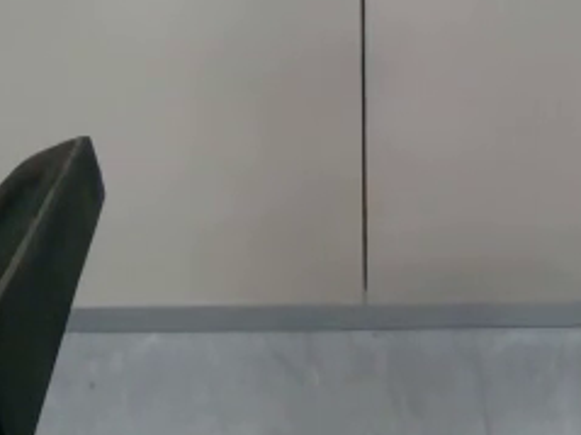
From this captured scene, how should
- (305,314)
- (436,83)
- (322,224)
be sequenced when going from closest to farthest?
(436,83), (322,224), (305,314)

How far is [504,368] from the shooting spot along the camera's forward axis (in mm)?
809

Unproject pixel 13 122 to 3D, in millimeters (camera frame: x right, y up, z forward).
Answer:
(-211, 73, 611)

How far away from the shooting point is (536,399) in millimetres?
786

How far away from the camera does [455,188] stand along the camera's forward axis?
651mm

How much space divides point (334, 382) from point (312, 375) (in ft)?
0.079

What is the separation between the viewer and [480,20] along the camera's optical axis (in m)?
0.536

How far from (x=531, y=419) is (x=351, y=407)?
0.591 feet

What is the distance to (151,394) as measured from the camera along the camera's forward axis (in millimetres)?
816

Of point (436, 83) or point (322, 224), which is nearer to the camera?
point (436, 83)

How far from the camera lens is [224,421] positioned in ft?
2.596

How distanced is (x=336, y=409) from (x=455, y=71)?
1.250ft

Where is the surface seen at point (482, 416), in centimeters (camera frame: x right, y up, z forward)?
(19.3, -19.9, 77.9)

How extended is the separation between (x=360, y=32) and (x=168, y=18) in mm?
133

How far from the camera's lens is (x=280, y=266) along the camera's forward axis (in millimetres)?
725

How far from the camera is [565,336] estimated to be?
83.1 centimetres

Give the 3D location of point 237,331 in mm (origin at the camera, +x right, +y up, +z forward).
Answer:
(-56, -122, 851)

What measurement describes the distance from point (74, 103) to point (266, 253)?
0.217 m

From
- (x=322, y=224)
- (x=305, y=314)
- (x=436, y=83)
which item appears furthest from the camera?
(x=305, y=314)

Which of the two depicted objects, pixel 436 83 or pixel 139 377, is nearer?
pixel 436 83

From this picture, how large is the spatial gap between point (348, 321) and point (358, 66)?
33.6 cm

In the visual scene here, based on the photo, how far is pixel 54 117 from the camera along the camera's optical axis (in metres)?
0.606
